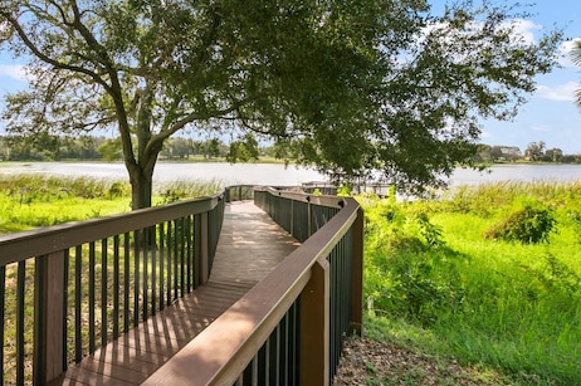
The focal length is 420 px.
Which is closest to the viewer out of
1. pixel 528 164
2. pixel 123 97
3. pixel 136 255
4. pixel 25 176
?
pixel 136 255

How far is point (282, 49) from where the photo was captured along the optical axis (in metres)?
5.87

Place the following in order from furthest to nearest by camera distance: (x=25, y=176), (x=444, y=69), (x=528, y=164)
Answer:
(x=528, y=164) > (x=25, y=176) > (x=444, y=69)

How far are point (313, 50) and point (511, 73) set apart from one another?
4.16 meters

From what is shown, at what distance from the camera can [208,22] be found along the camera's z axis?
6.14 meters

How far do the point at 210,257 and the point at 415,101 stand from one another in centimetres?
471

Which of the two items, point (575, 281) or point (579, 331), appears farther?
point (575, 281)

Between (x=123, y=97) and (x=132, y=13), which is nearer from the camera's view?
(x=132, y=13)

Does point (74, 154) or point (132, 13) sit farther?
point (74, 154)

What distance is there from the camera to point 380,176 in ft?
28.3

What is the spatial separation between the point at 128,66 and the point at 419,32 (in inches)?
202

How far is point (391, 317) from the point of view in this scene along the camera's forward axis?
16.4ft

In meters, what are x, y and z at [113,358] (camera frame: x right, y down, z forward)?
(-1.18, 1.10, 2.77)

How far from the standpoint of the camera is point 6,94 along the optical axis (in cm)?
877

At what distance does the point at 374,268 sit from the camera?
6.86 metres

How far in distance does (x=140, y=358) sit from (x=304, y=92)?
14.3 feet

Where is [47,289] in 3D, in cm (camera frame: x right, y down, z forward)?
(-141, 56, 234)

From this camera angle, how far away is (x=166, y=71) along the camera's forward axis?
6.37 m

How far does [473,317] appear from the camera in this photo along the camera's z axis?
5015 mm

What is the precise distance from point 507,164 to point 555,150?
6.68 metres

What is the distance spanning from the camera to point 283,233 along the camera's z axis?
29.4 ft

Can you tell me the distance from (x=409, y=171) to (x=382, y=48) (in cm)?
226

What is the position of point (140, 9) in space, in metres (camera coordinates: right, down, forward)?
(-2.24, -2.74, 5.93)
